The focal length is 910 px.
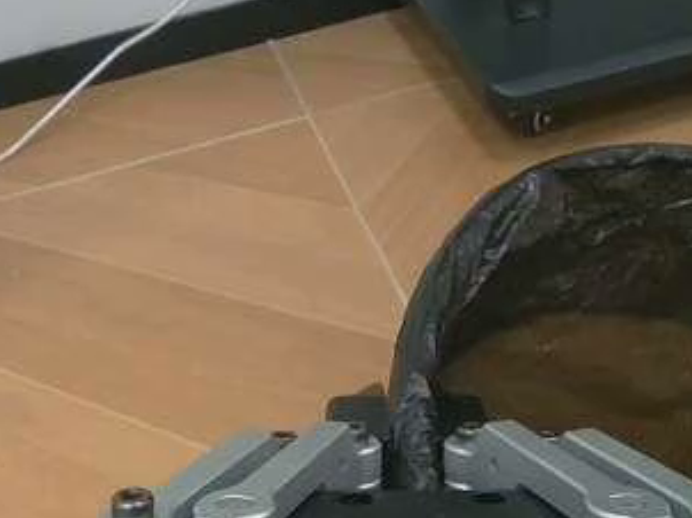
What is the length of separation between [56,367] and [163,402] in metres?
0.109

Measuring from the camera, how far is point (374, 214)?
81.2 centimetres

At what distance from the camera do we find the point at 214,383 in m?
0.672

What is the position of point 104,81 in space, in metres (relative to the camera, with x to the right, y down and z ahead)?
(-0.305, -0.225, 1.134)

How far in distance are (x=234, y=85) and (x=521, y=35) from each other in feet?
1.203

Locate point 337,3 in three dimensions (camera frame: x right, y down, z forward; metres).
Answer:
(-0.010, -0.332, 1.154)

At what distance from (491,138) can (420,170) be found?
0.280ft

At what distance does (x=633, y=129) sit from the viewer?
0.849m

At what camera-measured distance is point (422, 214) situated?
31.50 inches

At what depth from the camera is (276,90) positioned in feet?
3.430

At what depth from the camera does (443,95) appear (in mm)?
970

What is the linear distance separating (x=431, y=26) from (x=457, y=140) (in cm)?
13.3

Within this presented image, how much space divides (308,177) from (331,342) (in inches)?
9.53

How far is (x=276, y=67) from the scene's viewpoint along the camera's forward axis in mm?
1091

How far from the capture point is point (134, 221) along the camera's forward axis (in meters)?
0.872

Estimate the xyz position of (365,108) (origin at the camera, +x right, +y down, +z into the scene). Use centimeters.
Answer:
(2.2, -16.4, 97.5)

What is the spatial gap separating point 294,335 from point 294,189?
21.3cm

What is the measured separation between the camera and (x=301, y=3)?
1.143 m
